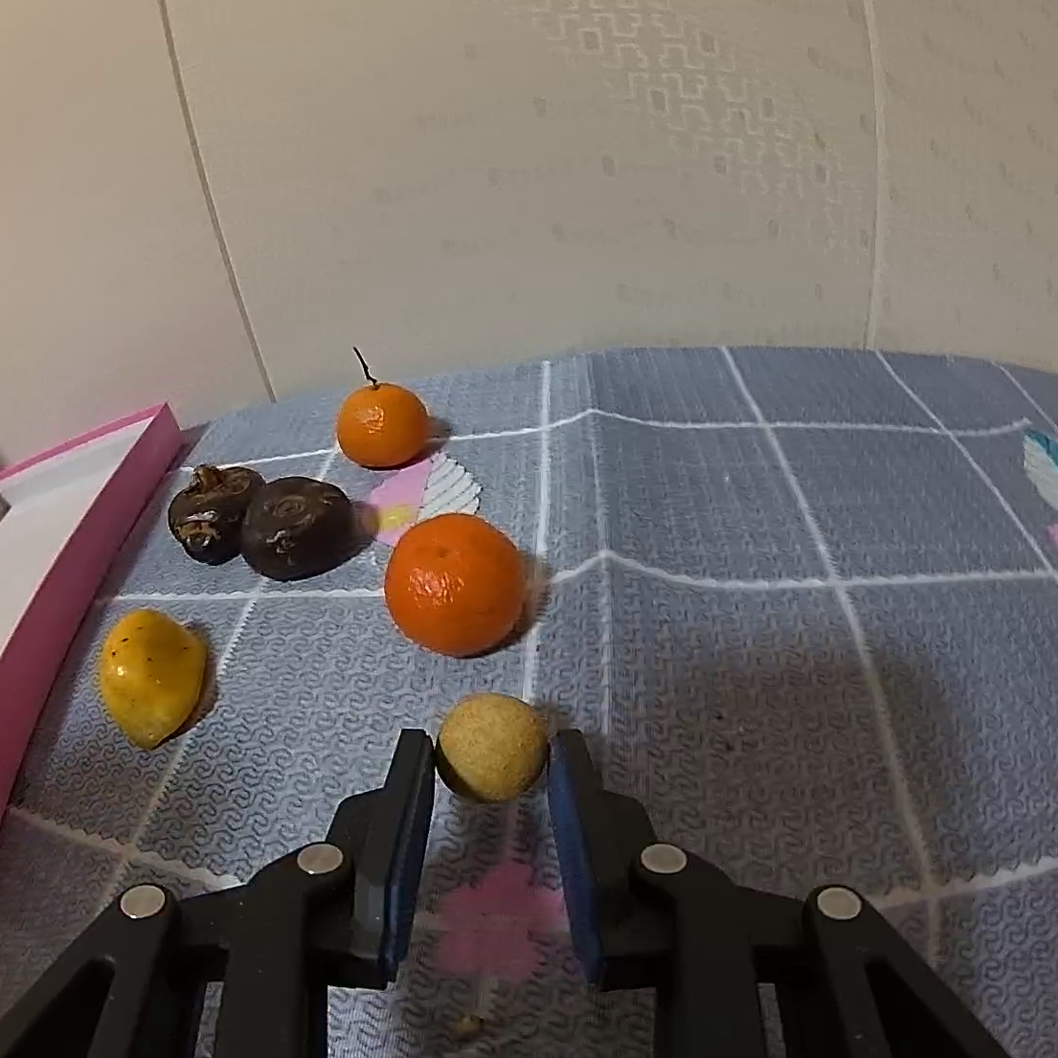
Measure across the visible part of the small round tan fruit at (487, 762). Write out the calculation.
Real size ≈ 2.3 cm
Opposite edges: (478, 801), (505, 694)
Apparent size = √((505 - 478)² + (801 - 694)²) = 110 px
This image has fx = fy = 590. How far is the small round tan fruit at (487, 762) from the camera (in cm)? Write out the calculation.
Distance = focal length × real size / apparent size = 590 × 2.3 / 110 = 12.3 cm
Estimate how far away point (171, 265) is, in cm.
29.1
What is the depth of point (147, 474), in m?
0.28
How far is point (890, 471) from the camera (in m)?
0.20
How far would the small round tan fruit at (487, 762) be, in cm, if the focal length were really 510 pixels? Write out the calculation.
Distance = focal length × real size / apparent size = 510 × 2.3 / 110 = 10.7 cm
